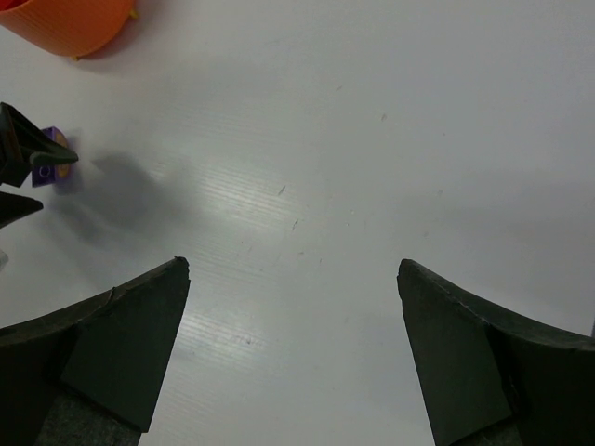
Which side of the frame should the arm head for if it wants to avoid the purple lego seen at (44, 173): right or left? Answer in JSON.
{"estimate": "right"}

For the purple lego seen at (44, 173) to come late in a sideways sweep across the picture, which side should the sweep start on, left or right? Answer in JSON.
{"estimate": "right"}

